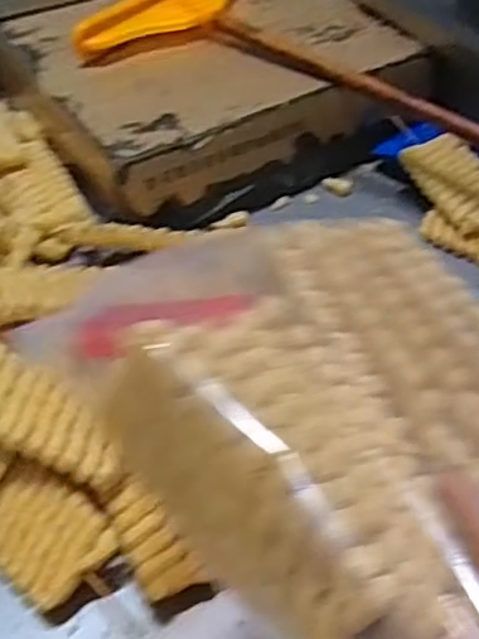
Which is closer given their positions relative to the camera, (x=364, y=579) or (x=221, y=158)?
(x=364, y=579)

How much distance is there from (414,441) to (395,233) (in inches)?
6.09

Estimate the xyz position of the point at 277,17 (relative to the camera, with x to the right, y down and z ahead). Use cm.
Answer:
(5.3, -38.2, 100.5)

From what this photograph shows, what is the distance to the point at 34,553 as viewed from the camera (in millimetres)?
556

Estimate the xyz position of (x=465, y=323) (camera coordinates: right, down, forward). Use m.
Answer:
(0.134, 0.003, 0.433)

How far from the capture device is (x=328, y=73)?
2.849 feet

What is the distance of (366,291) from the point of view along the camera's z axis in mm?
439

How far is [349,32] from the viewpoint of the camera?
0.974m

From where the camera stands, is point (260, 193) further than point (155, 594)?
Yes

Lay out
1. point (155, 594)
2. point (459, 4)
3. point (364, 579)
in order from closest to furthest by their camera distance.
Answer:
point (364, 579), point (155, 594), point (459, 4)

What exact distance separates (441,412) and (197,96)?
605 millimetres

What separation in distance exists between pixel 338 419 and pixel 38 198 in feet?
1.986

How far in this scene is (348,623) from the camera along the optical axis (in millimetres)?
293

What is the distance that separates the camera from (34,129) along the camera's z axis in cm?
95.9

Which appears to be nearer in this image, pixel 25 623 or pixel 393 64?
pixel 25 623

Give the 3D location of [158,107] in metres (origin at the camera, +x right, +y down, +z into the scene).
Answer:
(-0.087, -0.232, 0.879)

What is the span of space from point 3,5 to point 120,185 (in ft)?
1.502

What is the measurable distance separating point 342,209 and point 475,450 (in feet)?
1.858

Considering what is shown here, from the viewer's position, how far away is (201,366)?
33.2 cm

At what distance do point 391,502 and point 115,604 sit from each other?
0.305 meters

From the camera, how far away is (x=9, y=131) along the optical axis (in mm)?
944

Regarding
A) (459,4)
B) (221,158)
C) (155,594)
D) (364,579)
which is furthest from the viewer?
(459,4)

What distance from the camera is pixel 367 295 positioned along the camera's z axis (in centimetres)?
43.8
